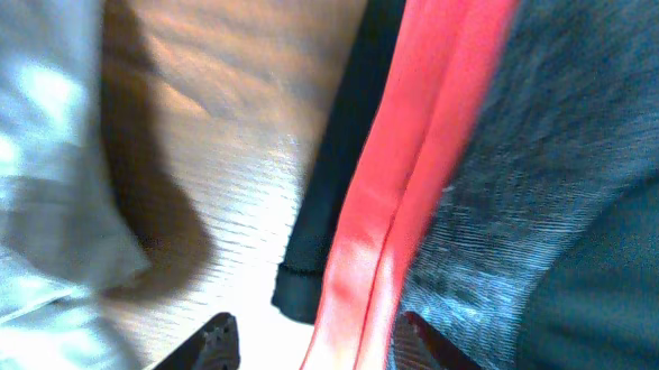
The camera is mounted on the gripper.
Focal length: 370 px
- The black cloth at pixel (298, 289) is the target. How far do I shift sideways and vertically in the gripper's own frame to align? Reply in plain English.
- The alignment correction needed for the black cloth at pixel (298, 289) in gripper coordinates is 0.7 cm left and 2.5 cm down.
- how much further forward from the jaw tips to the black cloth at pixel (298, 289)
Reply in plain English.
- Ignoring sideways offset, the black cloth at pixel (298, 289) is ahead of the fingertips along the gripper's axis by 4.6 cm.
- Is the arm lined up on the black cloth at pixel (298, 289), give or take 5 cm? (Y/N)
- Y
